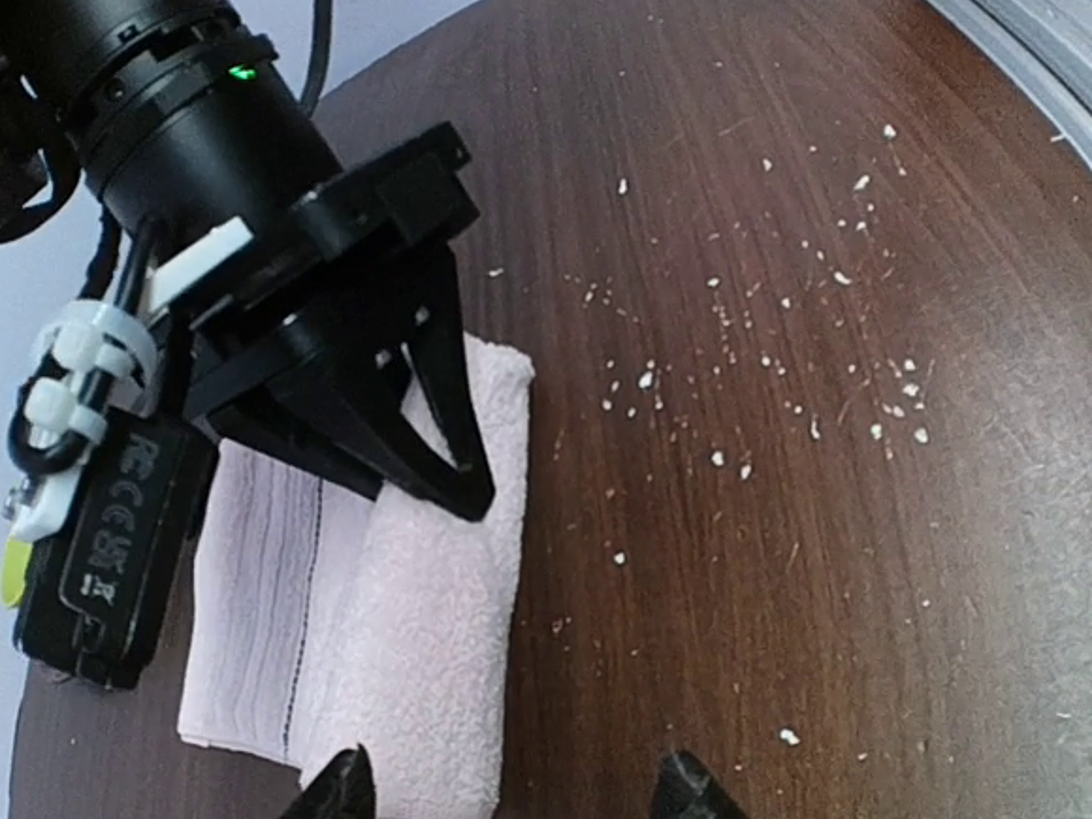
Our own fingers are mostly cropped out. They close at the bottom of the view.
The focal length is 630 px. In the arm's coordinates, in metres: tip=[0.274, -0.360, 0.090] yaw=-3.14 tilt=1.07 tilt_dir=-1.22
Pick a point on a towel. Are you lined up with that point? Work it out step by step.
Towel: at (353, 616)
Spot straight below the gripper: (667, 786)
Error right in the image ≈ -0.063 m
Error up in the image ≈ 0.043 m
Image right, in the arm's axes = (cos(yaw), sin(yaw)) = (cos(-3.14), sin(-3.14)) = (-1.000, -0.002)
Image up, in the arm's axes = (-sin(yaw), cos(yaw)) = (0.002, -1.000)
Move = error right × image right + error up × image up = -0.063 × (-1.000, -0.002) + 0.043 × (0.002, -1.000) = (0.063, -0.043) m
New position = tip + move = (0.274, -0.360) + (0.063, -0.043) = (0.337, -0.403) m
Length of the move = √(0.063² + (-0.043)²) = 0.076 m
Lined up (within 0.02 m)? 0.076 ≥ 0.02, so no
